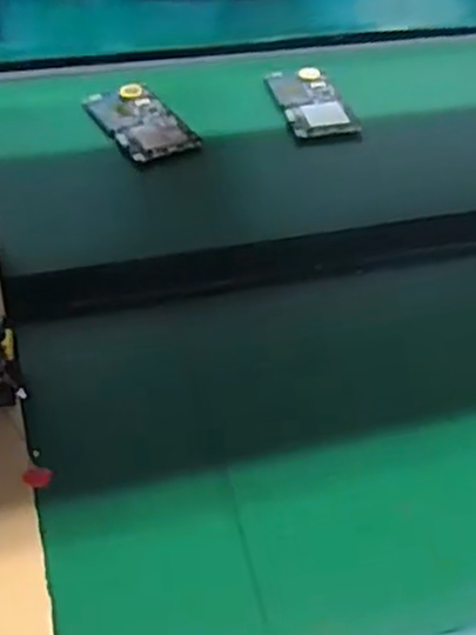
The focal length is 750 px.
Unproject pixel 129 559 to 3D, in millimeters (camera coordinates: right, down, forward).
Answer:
(-61, 135, 409)

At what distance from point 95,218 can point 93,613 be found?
0.356m

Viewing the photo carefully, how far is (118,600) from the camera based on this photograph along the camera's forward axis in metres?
0.390

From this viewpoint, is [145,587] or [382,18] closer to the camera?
[145,587]

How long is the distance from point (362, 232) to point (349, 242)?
14mm

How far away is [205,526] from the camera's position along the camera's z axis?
0.424 metres

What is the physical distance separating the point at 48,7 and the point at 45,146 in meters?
0.341

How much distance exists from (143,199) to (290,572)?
1.226ft

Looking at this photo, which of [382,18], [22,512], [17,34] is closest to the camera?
[22,512]

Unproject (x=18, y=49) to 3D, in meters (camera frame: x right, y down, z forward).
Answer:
(-0.241, -0.289, 0.915)

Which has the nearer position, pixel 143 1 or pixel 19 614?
pixel 19 614

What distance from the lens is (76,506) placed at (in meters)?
0.439

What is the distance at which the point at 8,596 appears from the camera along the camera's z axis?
0.387 metres

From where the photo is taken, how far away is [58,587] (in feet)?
1.290

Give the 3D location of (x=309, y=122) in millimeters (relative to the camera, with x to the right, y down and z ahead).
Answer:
(68, -177, 734)

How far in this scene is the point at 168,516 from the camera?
43.1cm

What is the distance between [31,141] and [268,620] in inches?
19.23

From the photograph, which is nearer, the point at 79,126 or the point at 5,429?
the point at 5,429

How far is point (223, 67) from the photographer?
2.673 feet

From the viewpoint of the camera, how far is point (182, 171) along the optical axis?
2.289ft

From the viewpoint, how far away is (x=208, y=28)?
1.019 m

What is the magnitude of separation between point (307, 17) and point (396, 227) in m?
0.539

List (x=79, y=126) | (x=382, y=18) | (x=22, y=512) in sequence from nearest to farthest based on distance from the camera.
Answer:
1. (x=22, y=512)
2. (x=79, y=126)
3. (x=382, y=18)
